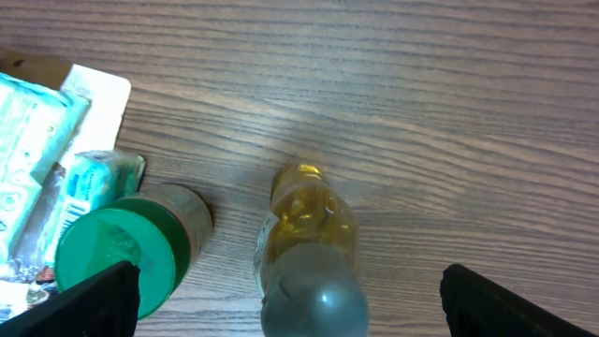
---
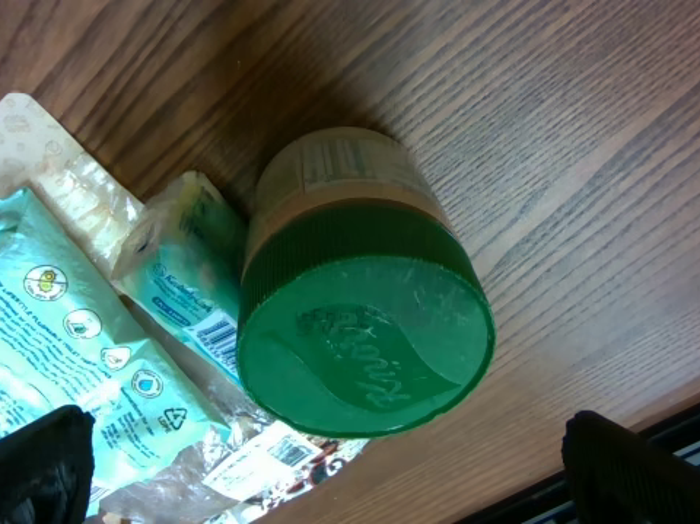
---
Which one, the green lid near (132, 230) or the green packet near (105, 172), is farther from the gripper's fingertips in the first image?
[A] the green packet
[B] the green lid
A
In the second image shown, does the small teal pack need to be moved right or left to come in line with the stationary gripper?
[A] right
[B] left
A
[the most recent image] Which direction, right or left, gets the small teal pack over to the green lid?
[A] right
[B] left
A
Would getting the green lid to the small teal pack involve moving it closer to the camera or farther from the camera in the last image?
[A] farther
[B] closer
A
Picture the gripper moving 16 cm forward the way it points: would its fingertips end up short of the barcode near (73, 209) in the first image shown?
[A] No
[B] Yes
A
